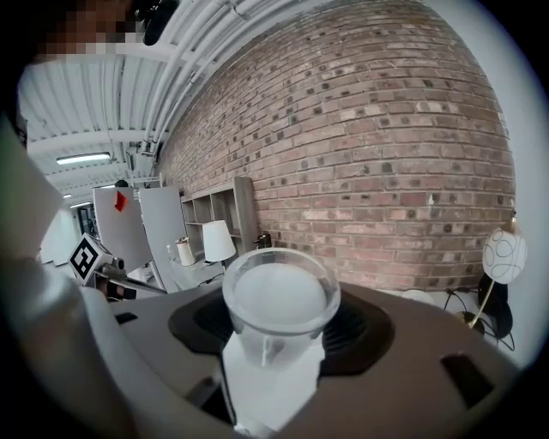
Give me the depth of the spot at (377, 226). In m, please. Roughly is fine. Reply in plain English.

The spot at (377, 226) lies at roughly 0.44 m from the camera.

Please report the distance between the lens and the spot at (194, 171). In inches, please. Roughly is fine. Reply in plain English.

Along the camera's viewing axis, the spot at (194, 171) is 47 in out.

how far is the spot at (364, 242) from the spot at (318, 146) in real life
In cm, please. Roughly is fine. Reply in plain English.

In the real scene, the spot at (318, 146) and the spot at (364, 242) are separated by 45 cm, point to point.

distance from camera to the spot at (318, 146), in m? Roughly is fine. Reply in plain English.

From where the picture was taken, the spot at (318, 146) is about 0.51 m away.

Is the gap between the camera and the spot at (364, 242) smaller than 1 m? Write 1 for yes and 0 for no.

1

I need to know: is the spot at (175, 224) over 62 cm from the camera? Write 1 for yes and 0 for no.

1

